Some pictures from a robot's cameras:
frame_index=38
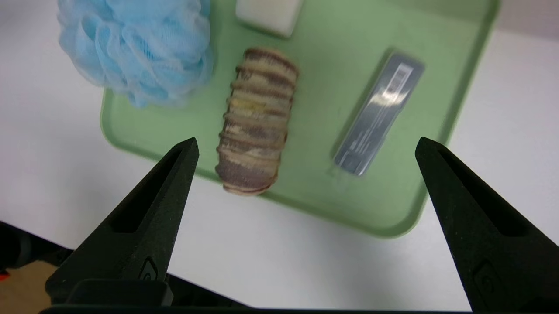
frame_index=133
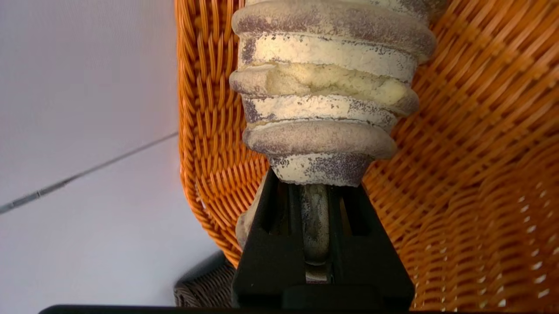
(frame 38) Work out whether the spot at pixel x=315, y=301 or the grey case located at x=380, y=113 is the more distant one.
The spot at pixel x=315, y=301

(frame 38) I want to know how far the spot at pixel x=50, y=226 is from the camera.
39.4 centimetres

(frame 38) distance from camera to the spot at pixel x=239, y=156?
28.0 centimetres

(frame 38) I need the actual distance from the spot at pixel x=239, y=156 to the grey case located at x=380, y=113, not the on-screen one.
14.4 centimetres

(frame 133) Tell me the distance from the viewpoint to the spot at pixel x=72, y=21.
11.7 centimetres

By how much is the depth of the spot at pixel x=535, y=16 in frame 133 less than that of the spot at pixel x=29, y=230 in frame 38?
29.5 centimetres

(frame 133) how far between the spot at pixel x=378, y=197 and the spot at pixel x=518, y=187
8.2 centimetres

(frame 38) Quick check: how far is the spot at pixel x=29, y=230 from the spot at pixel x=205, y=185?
28.8 centimetres

